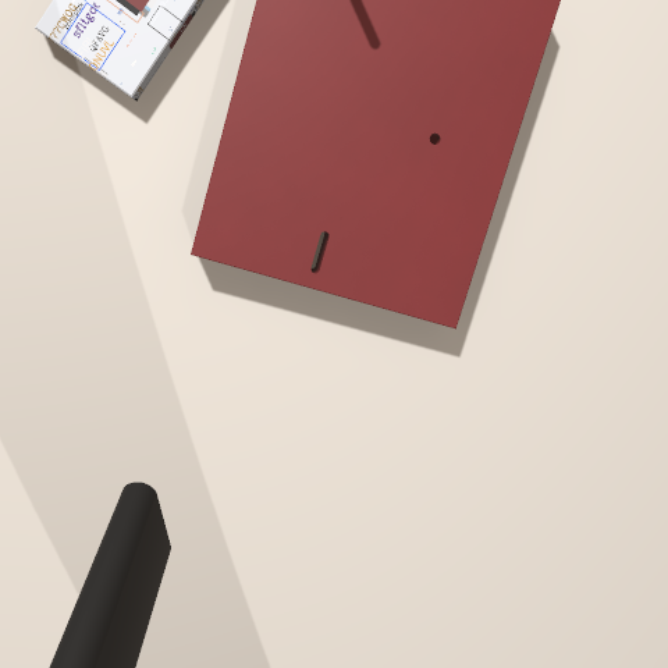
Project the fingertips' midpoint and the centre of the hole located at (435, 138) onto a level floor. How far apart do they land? 108 mm
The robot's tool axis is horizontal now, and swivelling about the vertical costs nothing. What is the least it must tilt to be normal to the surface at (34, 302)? 90°
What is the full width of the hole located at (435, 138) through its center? 6 mm
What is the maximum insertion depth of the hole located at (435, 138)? 7 mm
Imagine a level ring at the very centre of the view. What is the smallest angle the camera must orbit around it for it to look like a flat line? 78°
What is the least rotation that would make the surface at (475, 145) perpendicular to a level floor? 90°
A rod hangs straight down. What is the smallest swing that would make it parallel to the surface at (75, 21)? 90°
